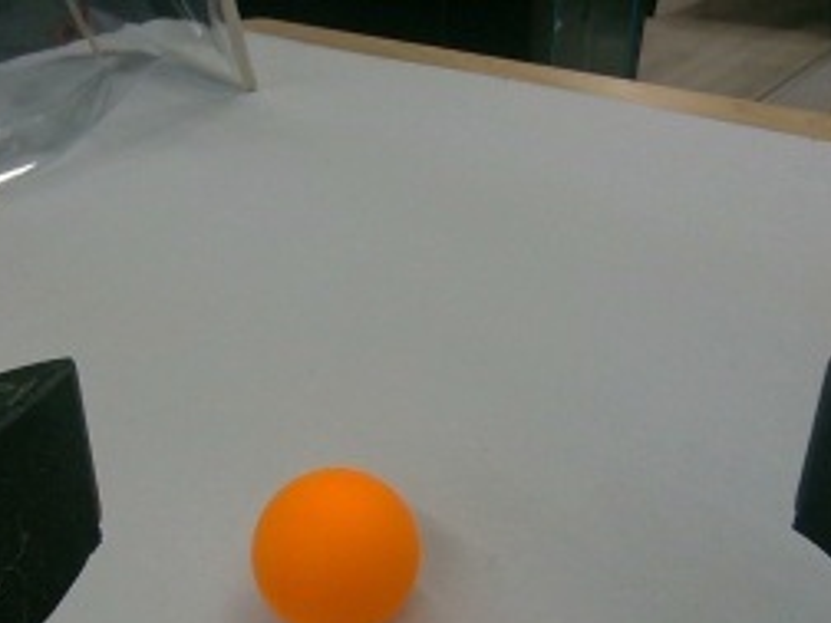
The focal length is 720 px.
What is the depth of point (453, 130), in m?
0.429
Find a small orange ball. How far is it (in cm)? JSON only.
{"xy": [338, 552], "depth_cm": 15.9}
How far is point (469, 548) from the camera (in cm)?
19.4
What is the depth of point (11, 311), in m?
0.304
